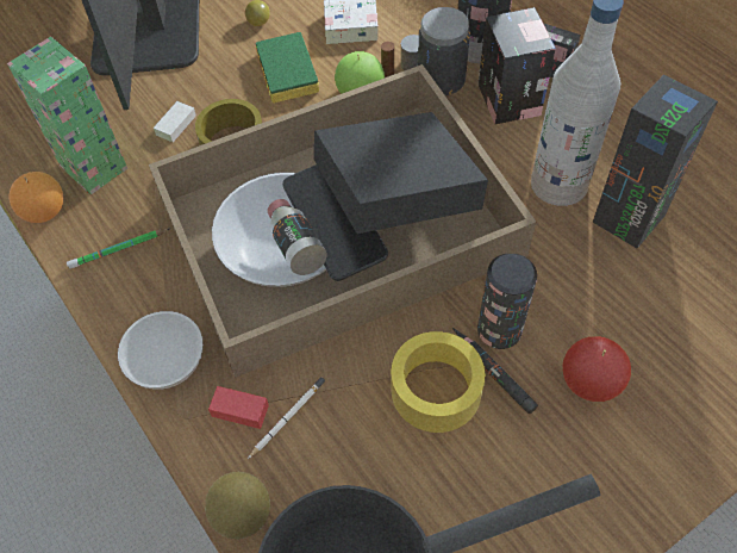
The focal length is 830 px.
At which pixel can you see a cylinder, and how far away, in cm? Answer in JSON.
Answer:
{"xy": [410, 51], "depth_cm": 122.6}

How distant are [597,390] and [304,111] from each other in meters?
0.520

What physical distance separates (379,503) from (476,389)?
0.572 ft

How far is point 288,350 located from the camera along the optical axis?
0.999 metres

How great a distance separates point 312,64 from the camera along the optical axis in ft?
4.072

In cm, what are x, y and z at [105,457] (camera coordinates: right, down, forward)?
(-58.3, 40.0, 181.5)

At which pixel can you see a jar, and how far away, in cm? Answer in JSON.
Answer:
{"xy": [444, 48], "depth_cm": 115.3}

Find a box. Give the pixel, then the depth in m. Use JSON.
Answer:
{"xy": [398, 172], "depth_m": 0.985}

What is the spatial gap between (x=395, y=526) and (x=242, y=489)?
16.3 centimetres

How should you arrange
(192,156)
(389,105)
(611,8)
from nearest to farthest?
(611,8)
(192,156)
(389,105)

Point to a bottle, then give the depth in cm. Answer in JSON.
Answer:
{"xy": [579, 110], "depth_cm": 97.2}

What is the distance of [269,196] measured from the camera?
3.632ft

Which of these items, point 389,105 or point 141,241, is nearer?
point 141,241

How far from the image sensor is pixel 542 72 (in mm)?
1132

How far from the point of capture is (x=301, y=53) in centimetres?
125.5

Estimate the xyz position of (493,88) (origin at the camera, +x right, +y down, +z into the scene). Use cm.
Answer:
(17.3, -26.0, 117.0)

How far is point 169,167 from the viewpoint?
3.565 ft

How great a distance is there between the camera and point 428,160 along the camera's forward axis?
3.305 feet

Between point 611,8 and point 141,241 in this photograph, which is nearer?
point 611,8

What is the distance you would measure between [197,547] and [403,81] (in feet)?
3.521

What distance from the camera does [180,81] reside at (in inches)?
49.85
